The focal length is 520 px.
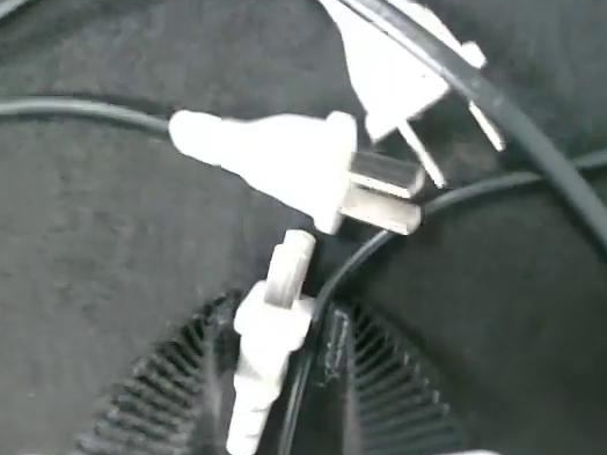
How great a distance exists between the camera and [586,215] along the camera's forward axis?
0.105 metres

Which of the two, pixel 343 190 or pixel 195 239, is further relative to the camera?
pixel 195 239

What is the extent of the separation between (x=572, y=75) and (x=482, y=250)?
38 mm

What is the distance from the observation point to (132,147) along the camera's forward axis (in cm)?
12.5

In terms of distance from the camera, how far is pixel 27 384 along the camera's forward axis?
0.487 feet

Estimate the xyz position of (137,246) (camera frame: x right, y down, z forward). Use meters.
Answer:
(-0.041, 0.005, 0.130)

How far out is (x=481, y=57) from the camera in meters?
0.101

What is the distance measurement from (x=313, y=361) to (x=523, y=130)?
68 mm

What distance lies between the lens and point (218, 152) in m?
0.114

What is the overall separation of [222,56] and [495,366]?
0.298 ft

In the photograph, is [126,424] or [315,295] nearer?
[126,424]

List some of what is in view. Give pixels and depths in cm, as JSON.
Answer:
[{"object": "small white two-prong plug", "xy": [265, 339], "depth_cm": 11.4}, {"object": "larger white plug", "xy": [279, 151], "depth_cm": 10.7}]

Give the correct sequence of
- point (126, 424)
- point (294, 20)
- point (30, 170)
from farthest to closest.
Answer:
point (30, 170), point (294, 20), point (126, 424)

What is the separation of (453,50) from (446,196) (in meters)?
0.029

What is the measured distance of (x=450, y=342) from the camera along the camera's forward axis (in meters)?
0.118

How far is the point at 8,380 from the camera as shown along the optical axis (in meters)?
0.150

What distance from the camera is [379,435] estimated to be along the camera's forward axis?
0.087 m

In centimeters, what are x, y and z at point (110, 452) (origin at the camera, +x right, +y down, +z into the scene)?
(-3.0, 3.5, 8.3)
